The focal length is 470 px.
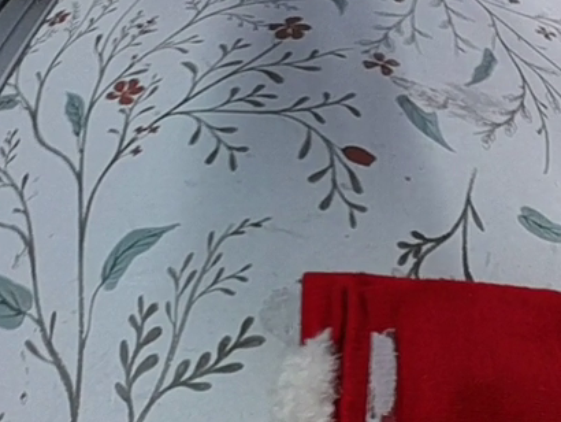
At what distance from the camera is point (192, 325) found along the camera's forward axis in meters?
0.119

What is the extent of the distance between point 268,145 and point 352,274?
0.055 meters

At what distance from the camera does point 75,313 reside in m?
0.122

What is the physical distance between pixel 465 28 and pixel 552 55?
0.045 metres

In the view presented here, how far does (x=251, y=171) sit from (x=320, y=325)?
0.192ft

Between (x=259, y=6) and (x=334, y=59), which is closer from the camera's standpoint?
(x=334, y=59)

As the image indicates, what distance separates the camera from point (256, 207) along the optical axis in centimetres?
14.1

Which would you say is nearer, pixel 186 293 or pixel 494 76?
pixel 186 293

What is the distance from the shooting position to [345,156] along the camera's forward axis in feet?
0.499

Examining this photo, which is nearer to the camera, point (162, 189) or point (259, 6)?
point (162, 189)

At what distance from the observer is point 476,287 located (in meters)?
0.117

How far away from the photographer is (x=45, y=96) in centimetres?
18.0

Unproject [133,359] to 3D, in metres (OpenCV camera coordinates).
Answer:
(-0.039, 0.038, 0.114)

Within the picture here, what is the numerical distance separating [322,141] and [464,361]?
0.282ft

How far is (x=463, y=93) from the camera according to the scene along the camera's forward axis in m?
0.172

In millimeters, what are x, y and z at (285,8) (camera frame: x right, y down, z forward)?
(1, -97, 211)

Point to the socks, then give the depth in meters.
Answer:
(532, 377), 0.098 meters

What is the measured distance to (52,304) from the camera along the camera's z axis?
0.123m
